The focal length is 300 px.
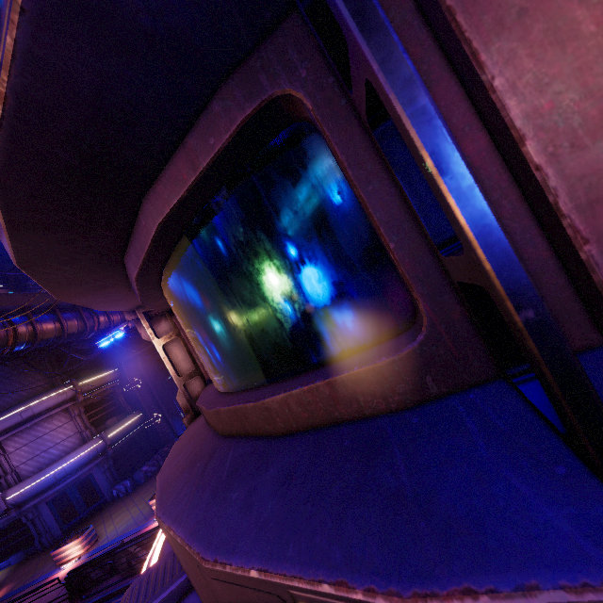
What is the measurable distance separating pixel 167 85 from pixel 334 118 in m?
0.60

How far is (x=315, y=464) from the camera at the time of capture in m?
1.19

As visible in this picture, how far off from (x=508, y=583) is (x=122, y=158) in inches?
69.9

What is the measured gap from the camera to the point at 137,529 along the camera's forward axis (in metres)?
15.3

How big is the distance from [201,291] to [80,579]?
17.8m

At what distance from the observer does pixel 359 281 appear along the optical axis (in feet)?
4.34

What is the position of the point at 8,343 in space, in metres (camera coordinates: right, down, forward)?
(-12.88, 1.85, 13.27)

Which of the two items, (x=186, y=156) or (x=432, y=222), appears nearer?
(x=432, y=222)

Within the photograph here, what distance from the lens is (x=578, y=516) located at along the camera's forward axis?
61 centimetres

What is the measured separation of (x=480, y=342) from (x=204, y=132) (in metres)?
1.30

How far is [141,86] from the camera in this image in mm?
1034

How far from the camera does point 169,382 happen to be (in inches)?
1332

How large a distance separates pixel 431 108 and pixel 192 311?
6.17 feet

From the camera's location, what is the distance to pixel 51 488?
20.1 meters

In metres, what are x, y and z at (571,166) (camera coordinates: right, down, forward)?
(0.66, -0.33, 0.74)

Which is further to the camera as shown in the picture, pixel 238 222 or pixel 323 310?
pixel 238 222

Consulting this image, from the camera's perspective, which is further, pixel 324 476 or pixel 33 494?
pixel 33 494

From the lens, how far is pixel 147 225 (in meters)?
1.62

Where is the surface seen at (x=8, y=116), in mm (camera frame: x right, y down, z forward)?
(-955, -603, 981)

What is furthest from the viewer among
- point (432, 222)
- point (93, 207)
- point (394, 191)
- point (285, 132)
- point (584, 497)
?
point (93, 207)

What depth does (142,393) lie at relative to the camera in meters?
29.0

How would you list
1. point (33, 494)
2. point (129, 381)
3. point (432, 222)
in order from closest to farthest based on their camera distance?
1. point (432, 222)
2. point (33, 494)
3. point (129, 381)

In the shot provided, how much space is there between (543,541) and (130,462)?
31.9 metres
